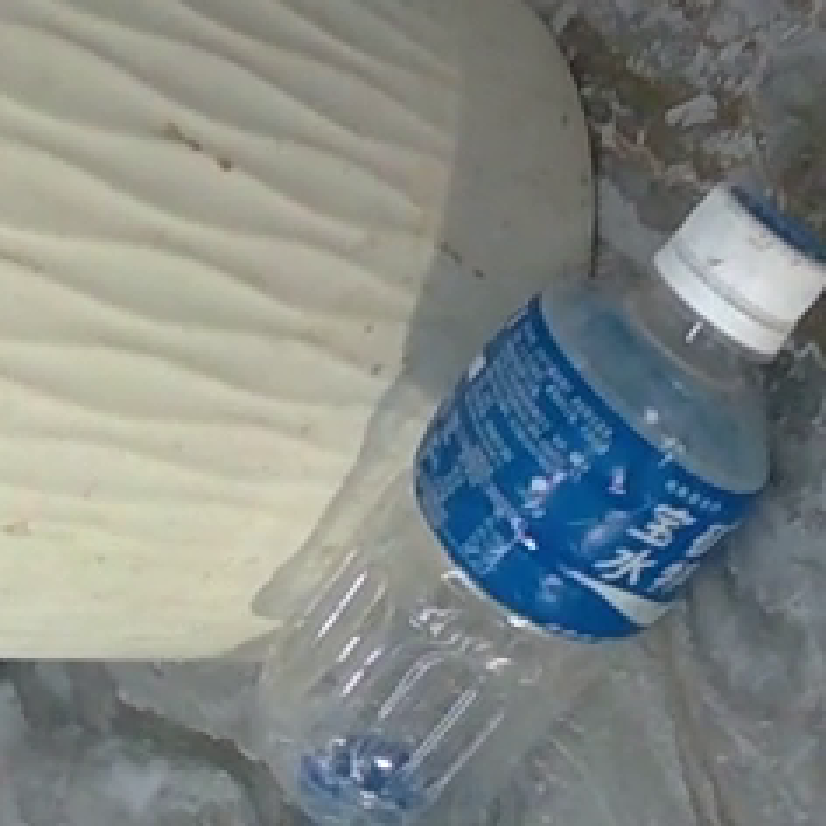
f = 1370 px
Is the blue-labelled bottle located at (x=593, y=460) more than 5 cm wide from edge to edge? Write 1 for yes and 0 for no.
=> 1
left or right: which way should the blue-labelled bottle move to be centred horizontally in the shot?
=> left
